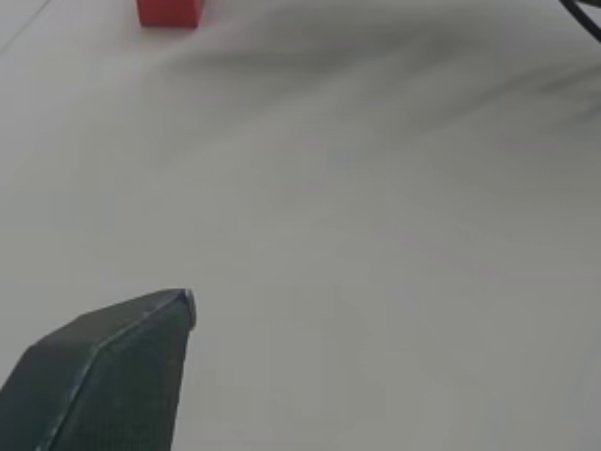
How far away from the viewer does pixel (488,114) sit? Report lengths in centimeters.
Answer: 37.0 cm
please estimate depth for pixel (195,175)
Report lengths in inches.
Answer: 14.1 in
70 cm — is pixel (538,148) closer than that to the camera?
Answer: yes
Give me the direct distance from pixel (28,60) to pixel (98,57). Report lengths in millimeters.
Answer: 34 mm
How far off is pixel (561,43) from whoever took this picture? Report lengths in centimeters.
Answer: 39.9 cm
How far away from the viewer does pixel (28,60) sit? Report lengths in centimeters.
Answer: 42.0 cm
